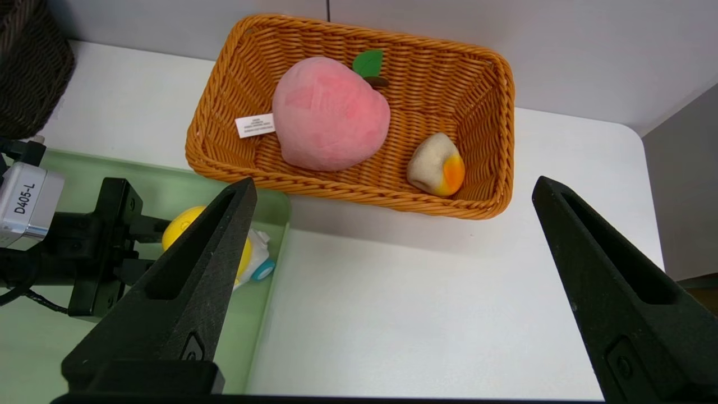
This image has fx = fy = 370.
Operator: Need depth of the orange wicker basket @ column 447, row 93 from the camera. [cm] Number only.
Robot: 42.2
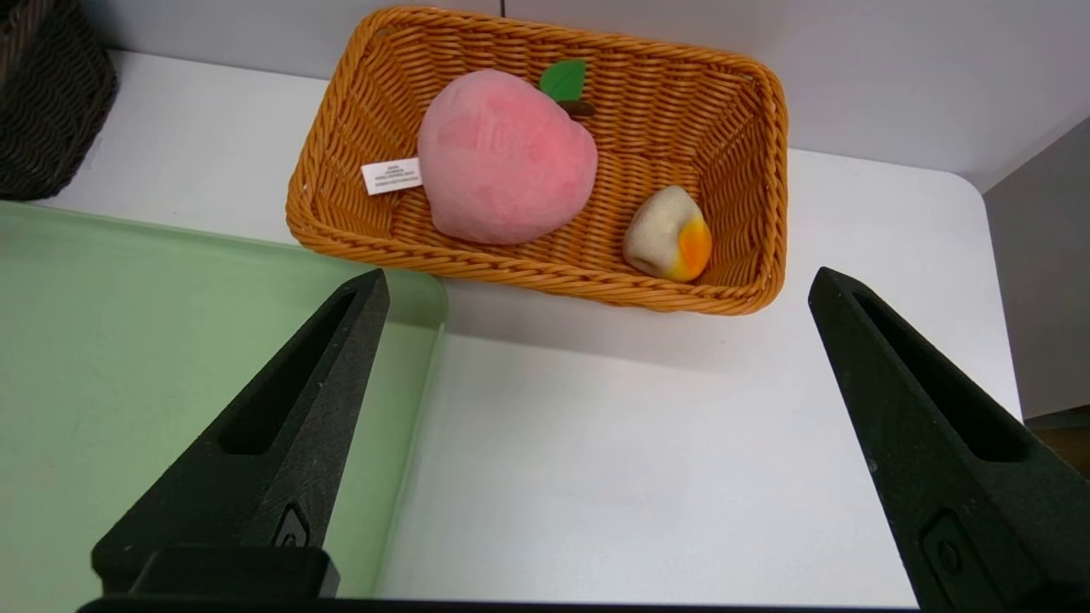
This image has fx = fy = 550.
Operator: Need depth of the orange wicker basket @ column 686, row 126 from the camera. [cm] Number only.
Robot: 41.8
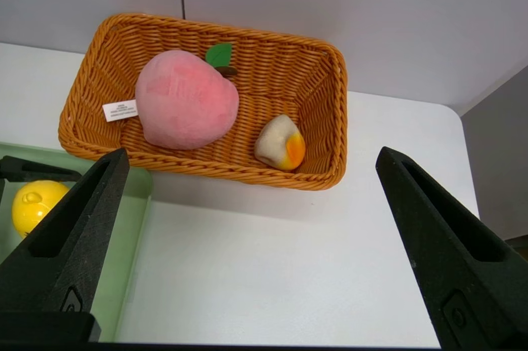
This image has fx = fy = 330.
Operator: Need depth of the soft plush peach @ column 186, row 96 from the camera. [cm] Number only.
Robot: 34.4
